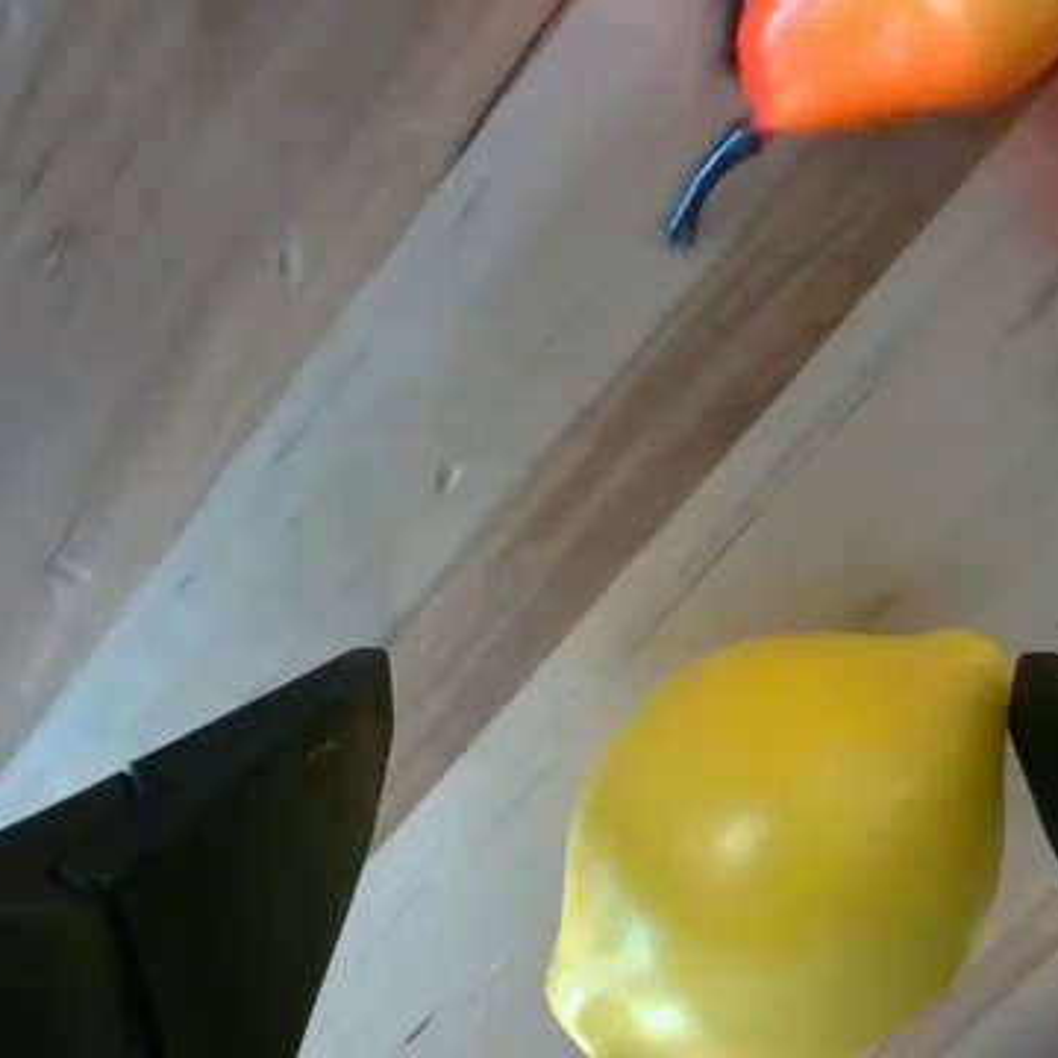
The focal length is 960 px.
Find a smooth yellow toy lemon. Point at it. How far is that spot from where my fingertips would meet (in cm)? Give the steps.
Where the fingertips would meet: pixel (702, 702), depth: about 11.0 cm
Smooth yellow toy lemon: pixel (780, 865), depth: about 9.1 cm
Forward = object depth - fingertip depth = 9.1 - 11.0 = -1.9 cm
Right of the fingertips: about 0.6 cm
Down from the fingertips: about 1.2 cm
Straight-line distance = sqrt(forward^2 + right^2 + down^2) = sqrt((-1.9)^2 + 0.6^2 + 1.2^2) = 2.3 cm
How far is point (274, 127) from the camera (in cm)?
9.5
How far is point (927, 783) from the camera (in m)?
0.094
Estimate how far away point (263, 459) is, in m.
0.107
